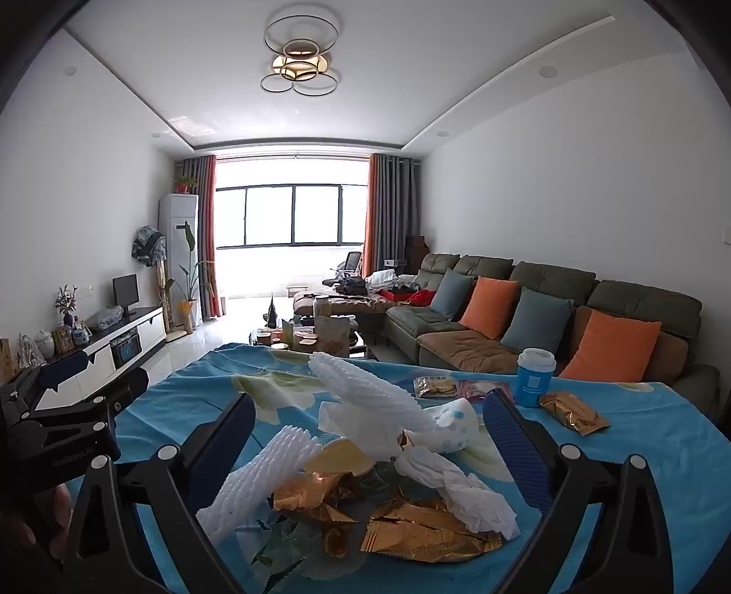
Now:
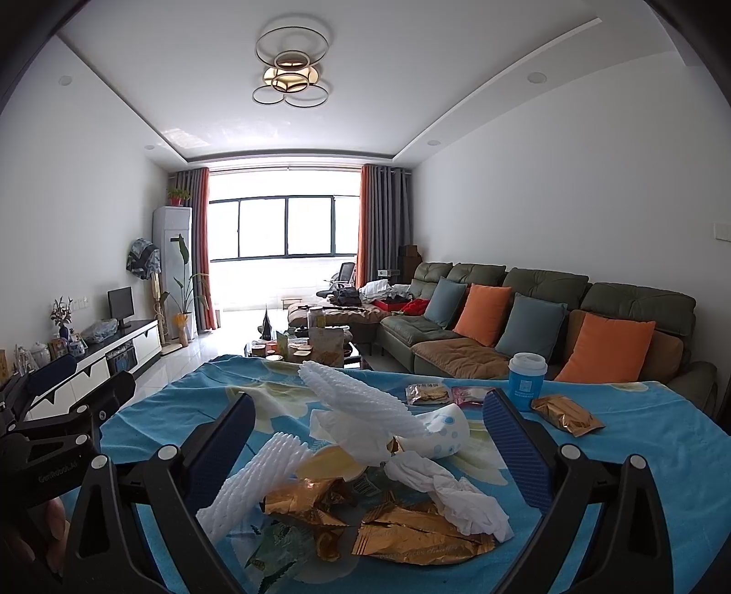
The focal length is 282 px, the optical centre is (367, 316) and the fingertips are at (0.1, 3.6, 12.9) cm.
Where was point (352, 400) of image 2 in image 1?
[365, 393]
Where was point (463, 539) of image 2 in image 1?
[471, 536]
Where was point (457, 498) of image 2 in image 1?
[467, 495]
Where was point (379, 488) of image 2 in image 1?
[388, 482]
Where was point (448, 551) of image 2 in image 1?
[456, 549]
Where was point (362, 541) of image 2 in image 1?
[371, 538]
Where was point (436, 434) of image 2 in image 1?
[445, 429]
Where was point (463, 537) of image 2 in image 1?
[471, 534]
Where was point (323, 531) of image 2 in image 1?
[331, 527]
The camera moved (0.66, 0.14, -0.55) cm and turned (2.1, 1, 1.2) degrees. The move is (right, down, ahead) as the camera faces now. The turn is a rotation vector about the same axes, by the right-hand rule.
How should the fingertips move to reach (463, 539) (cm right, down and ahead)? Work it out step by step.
In image 1: (471, 536)
Lens distortion: too large to triangulate
Depth by eye ≈ 15.0 cm
Right of the camera ≈ 7.1 cm
Down from the camera ≈ 16.5 cm
Offset = (right, down, depth) − fingertips = (7.1, 16.5, 15.0) − (0.1, 3.6, 12.9) = (7.0, 12.9, 2.1) cm
If I closed now, would that point be between the fingertips? no
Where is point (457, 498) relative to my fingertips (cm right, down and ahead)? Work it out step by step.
In image 1: (467, 495)
Lens distortion: too large to triangulate
Depth by eye ≈ 16.6 cm
Right of the camera ≈ 6.5 cm
Down from the camera ≈ 13.2 cm
Offset = (right, down, depth) − fingertips = (6.5, 13.2, 16.6) − (0.1, 3.6, 12.9) = (6.4, 9.6, 3.7) cm
If I closed now, would that point be between the fingertips? no
